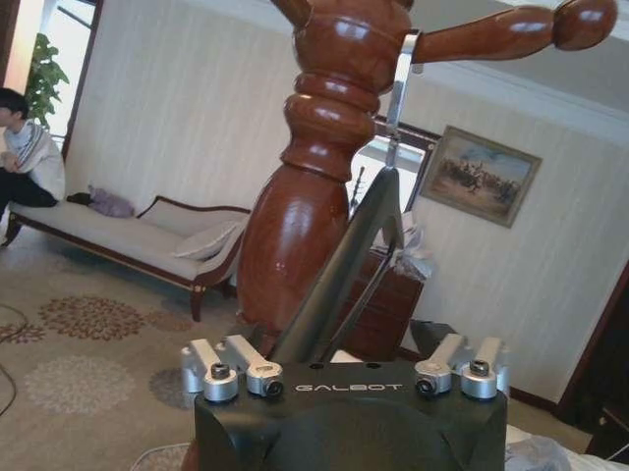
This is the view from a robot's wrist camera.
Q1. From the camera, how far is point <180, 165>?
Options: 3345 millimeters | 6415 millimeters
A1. 3345 millimeters

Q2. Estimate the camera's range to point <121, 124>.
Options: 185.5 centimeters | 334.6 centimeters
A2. 334.6 centimeters

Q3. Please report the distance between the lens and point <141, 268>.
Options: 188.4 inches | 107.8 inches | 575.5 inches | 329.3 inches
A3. 107.8 inches

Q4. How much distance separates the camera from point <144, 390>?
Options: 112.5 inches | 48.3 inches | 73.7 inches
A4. 73.7 inches

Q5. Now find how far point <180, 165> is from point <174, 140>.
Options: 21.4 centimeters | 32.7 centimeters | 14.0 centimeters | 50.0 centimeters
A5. 21.4 centimeters

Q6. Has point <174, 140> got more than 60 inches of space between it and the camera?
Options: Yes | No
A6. Yes

